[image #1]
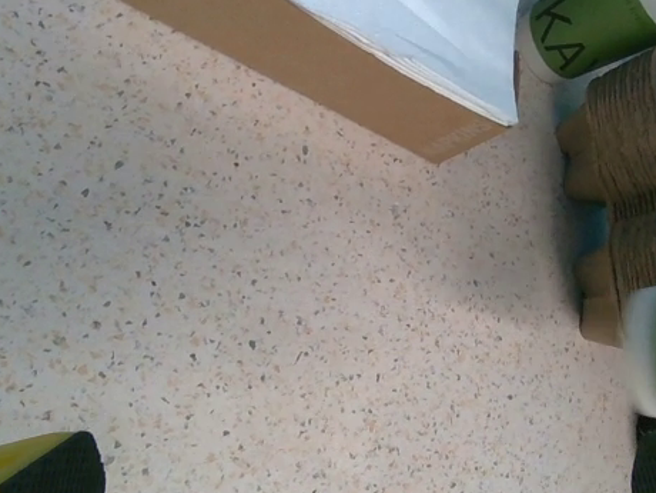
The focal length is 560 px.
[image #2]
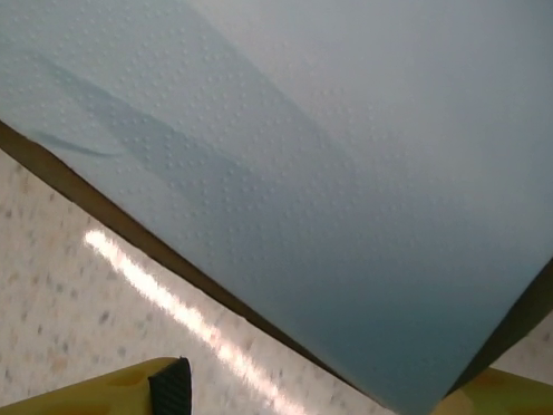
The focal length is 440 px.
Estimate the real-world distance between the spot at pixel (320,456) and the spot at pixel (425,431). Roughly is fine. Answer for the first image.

Looks like 7cm.

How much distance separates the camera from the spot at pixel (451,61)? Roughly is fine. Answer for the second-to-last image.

It's about 28cm away.

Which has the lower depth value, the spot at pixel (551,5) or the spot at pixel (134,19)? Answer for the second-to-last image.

Going with the spot at pixel (134,19).

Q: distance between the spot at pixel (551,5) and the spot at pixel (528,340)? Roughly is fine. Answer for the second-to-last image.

I'd say 24cm.

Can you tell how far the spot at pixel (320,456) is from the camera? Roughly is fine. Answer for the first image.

Approximately 26cm.

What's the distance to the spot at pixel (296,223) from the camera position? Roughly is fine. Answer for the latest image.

It's roughly 7cm from the lens.

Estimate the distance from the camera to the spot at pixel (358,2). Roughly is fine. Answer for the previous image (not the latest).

Its depth is about 25cm.

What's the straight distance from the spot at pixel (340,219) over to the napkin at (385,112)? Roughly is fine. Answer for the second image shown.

Just about 2cm.

